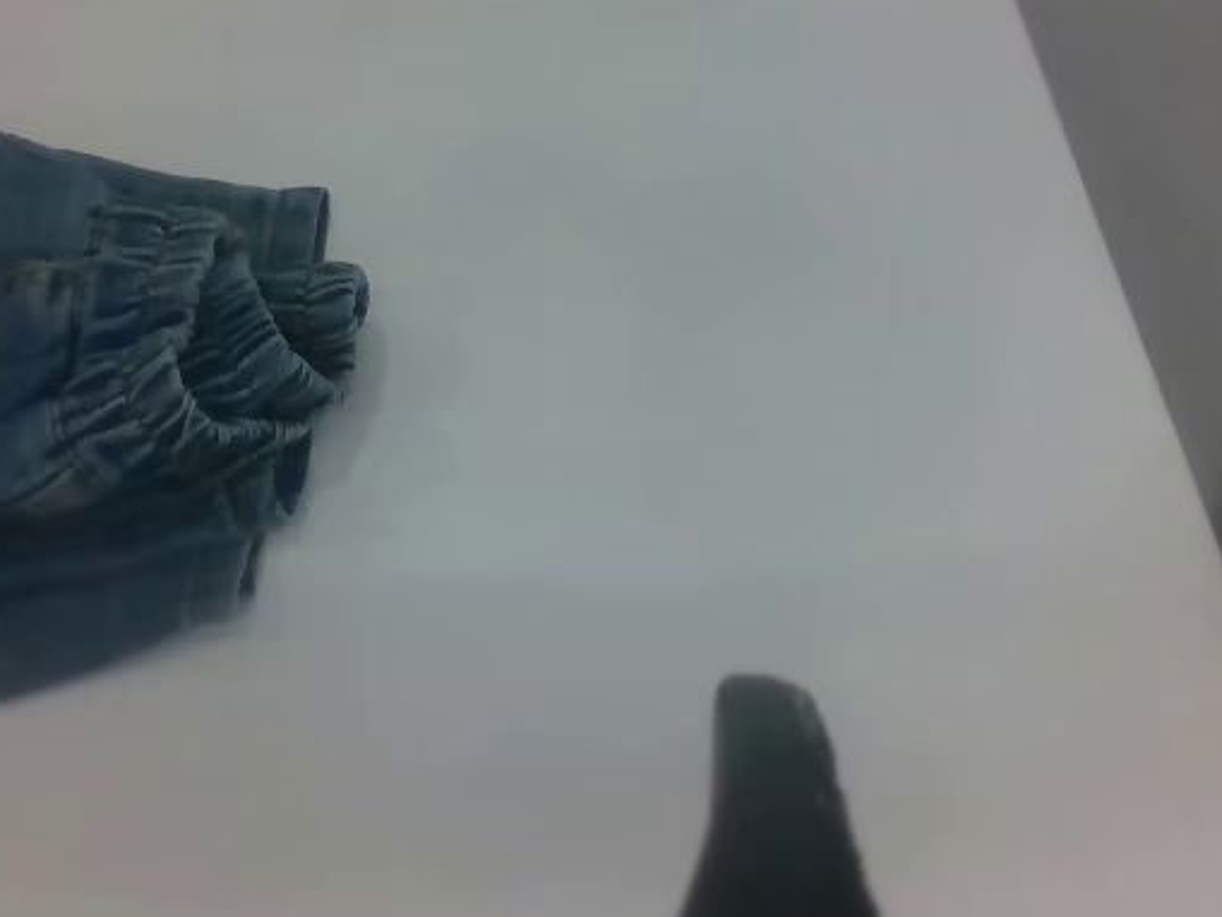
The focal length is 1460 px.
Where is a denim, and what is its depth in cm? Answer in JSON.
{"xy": [61, 366], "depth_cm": 47.0}
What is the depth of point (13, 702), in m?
0.47
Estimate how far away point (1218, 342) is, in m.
0.96
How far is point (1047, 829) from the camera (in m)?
0.45
